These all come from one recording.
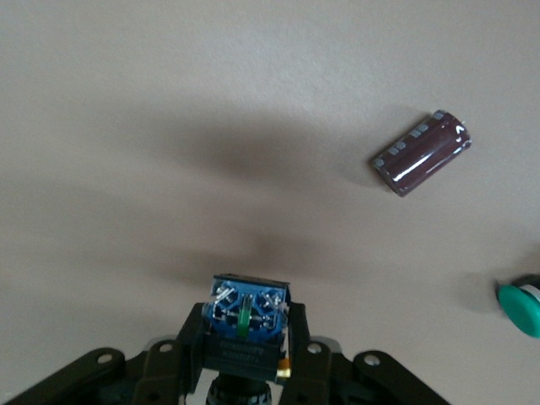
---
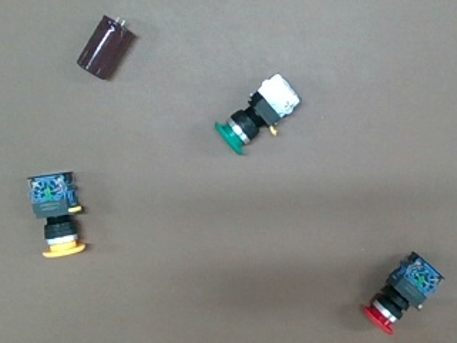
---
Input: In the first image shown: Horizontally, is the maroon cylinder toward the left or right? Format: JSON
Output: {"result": "right"}
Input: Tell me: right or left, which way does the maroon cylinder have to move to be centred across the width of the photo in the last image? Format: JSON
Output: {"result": "right"}
